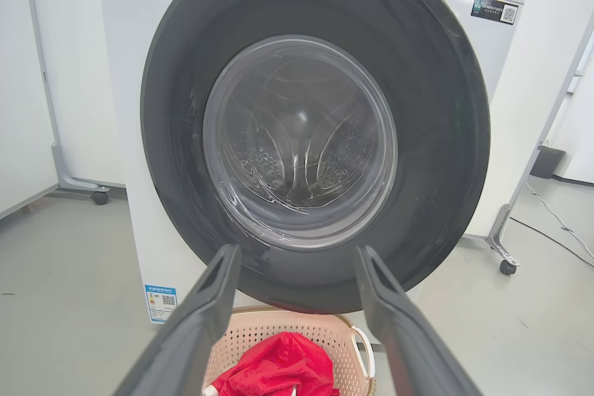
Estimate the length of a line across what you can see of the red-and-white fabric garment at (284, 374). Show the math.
Actual size ≈ 18.8 cm
Opposite edges: (214, 381), (332, 370)
Size in pixels = √((332 − 214)² + (381 − 370)²) = 119 px
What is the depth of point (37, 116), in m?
0.79
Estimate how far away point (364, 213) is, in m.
0.43
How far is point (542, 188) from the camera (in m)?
2.07
